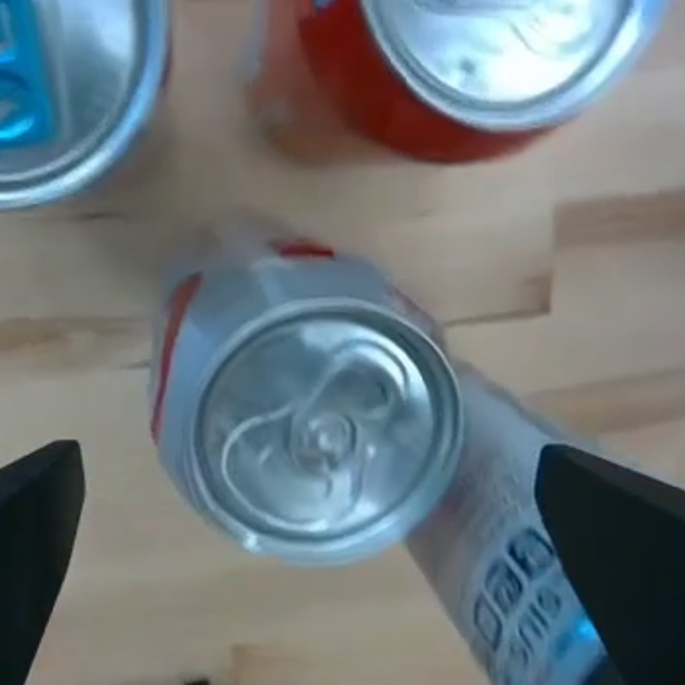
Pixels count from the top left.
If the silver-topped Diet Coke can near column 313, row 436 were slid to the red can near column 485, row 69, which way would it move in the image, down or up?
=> up
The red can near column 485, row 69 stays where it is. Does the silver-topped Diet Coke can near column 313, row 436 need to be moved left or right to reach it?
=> right
